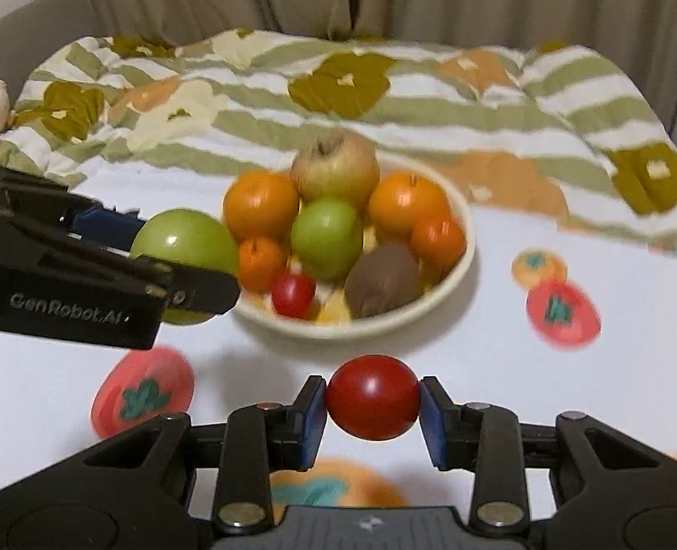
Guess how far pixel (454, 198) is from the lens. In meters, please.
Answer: Estimated at 0.329 meters.
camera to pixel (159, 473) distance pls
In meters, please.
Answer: It's roughly 0.067 meters from the lens.
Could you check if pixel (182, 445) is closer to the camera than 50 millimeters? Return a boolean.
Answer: false
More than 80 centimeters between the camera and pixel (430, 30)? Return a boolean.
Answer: true
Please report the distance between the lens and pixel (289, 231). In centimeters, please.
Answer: The camera is 32.7 centimeters from pixel (289, 231).
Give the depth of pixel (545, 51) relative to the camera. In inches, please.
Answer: 36.9 inches.
